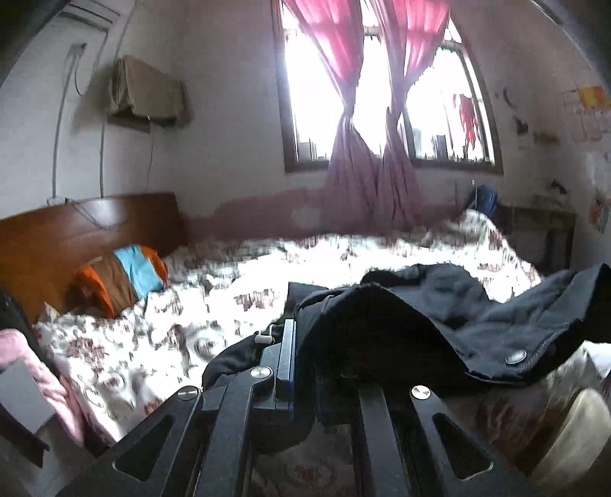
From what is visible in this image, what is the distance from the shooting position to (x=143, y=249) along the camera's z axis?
3.425ft

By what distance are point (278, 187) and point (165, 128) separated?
41.94 inches

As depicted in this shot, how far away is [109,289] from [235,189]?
1133mm

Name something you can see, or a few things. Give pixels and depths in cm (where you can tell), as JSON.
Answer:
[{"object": "floral bed", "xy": [228, 290], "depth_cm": 67.2}, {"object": "orange-blue pillow", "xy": [126, 275], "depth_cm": 83.4}, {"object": "wooden headboard", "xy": [76, 229]}, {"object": "dark navy padded jacket", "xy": [439, 317]}, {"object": "snap button", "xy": [515, 357]}]

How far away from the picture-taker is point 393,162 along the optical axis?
139.6cm

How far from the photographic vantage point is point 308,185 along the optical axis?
155.3 centimetres

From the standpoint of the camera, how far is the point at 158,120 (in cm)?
123.3

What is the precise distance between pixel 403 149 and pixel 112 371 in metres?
1.85

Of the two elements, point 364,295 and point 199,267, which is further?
point 199,267

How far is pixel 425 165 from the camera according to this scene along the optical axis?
4.647ft

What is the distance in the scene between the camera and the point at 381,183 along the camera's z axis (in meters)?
1.43

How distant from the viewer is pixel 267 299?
0.59 meters

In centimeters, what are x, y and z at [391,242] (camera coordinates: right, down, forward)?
(48.8, -11.8, 121.3)

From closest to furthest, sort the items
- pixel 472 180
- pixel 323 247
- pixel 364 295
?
pixel 364 295 < pixel 323 247 < pixel 472 180

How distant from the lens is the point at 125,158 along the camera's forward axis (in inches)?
40.79

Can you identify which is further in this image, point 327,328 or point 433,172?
point 433,172

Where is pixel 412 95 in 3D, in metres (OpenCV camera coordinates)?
(0.850, -1.308, 1.320)

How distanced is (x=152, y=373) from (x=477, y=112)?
2.47 metres
